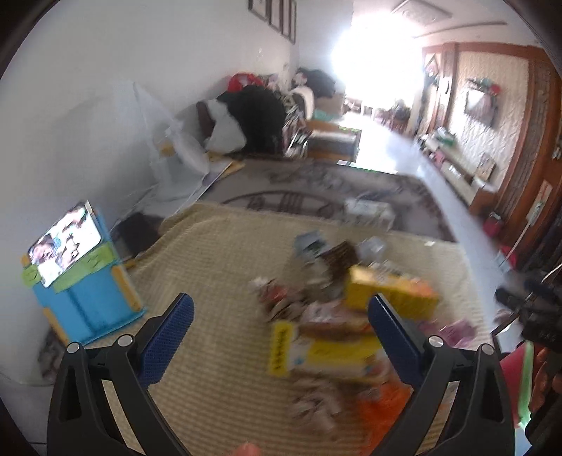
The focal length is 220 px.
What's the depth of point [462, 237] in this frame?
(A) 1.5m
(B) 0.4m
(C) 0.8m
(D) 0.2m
A
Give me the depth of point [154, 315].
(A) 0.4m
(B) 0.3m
B
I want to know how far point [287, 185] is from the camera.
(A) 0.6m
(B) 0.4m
A
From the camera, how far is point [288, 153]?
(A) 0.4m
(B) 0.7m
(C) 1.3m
C
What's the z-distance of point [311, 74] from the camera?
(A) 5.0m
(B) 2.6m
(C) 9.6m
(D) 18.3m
B
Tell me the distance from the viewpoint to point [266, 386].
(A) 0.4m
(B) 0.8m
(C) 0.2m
C
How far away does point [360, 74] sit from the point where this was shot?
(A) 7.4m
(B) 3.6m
B
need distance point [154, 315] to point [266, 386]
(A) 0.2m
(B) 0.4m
A
